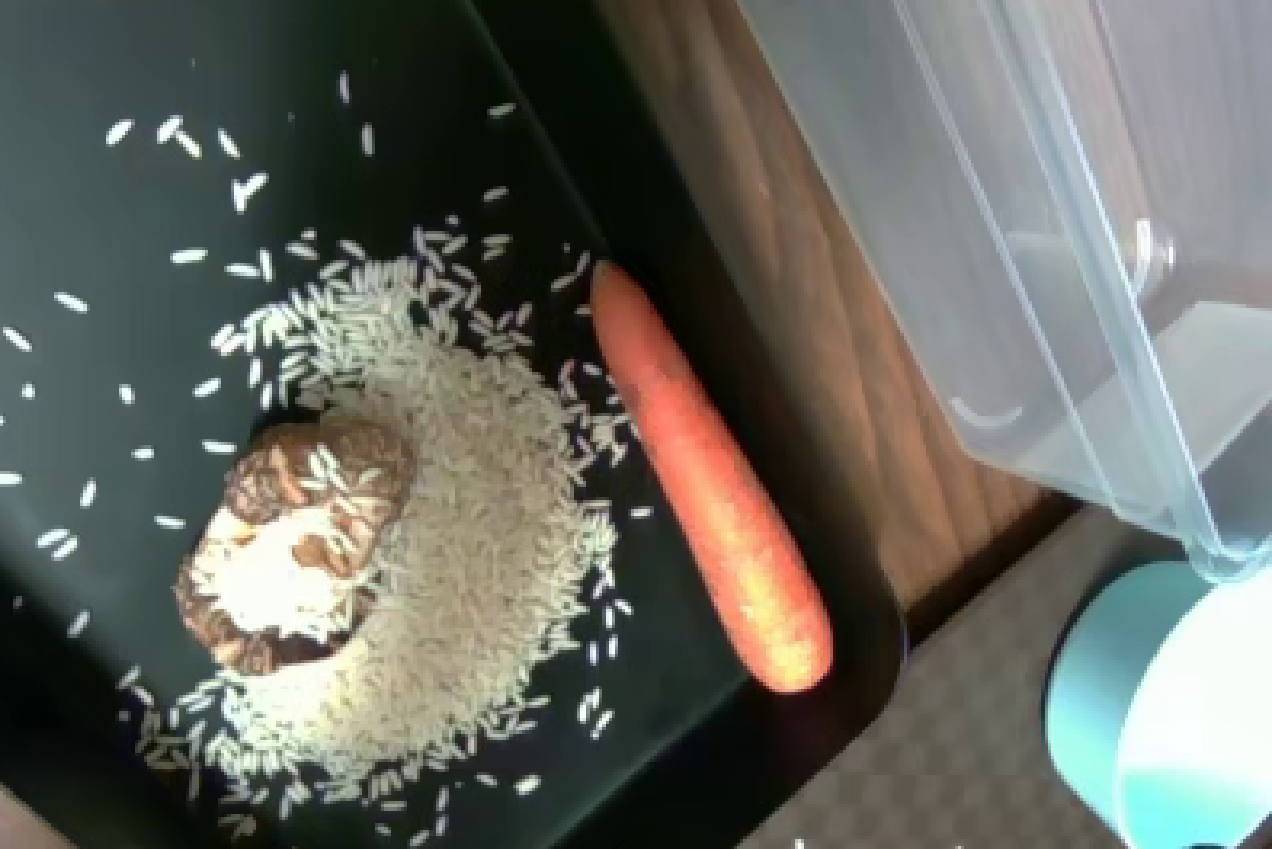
Question: What gripper opening do I need for the carrot seen at (x=744, y=552), in m? A rough figure will do.
Answer: 0.02 m

Question: Work out how far the carrot seen at (x=744, y=552) is from the camera's viewpoint. In m, please. A rough figure will do.
Answer: 0.29 m

Question: How far does the carrot seen at (x=744, y=552) extend at its longest, in m? A rough figure will do.
Answer: 0.13 m

